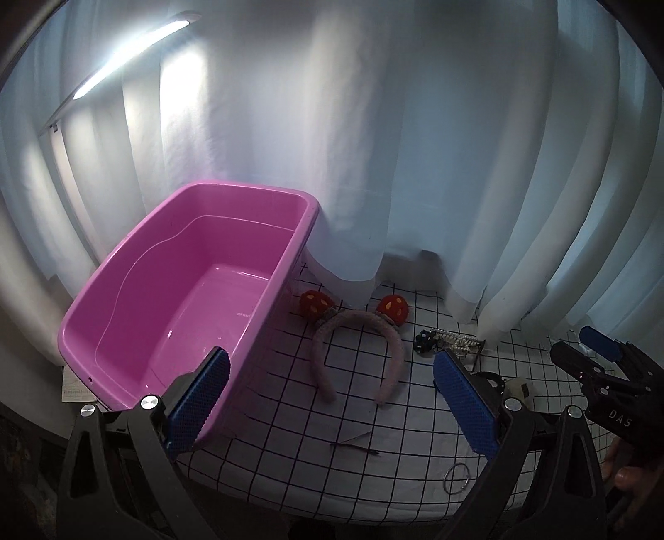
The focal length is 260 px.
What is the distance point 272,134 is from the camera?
0.354m

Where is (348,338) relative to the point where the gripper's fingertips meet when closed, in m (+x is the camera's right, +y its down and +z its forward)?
(0.028, 0.065, 0.286)

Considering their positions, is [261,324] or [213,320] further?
[213,320]

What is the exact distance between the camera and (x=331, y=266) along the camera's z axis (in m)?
0.413

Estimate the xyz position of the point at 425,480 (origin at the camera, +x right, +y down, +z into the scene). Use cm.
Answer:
(13.4, 28.9, 26.1)

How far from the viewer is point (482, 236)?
320 millimetres

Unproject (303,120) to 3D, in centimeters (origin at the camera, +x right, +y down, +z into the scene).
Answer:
(-4.3, -23.3, 32.3)

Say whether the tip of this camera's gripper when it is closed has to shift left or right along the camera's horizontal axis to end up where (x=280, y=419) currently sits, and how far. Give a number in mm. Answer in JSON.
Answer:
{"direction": "left", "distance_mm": 73}

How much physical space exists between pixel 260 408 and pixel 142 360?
21.3cm

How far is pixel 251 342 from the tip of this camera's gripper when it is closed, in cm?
9.6

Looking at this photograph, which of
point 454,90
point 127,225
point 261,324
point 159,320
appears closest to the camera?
point 261,324

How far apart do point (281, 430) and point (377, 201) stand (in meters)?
0.339

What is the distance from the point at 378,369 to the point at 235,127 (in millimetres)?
442

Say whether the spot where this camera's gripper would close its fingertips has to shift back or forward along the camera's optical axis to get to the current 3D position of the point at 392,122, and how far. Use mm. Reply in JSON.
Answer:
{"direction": "forward", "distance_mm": 108}

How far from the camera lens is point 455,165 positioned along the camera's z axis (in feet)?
1.075

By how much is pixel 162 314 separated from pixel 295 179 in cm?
32.5

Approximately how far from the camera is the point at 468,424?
0.071 metres

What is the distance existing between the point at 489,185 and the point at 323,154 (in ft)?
0.727

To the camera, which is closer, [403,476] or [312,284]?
[403,476]

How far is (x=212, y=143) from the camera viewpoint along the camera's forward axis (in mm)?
318

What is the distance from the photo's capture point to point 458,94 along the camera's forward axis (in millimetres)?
251

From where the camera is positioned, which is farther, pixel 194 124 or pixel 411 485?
pixel 194 124

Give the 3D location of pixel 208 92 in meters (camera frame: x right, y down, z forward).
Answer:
(-0.171, -0.258, 0.253)

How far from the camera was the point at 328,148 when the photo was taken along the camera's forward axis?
275 mm

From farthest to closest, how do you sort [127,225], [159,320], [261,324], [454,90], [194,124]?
1. [127,225]
2. [159,320]
3. [194,124]
4. [454,90]
5. [261,324]

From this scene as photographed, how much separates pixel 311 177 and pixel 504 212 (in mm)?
274

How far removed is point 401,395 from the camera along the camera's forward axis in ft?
1.163
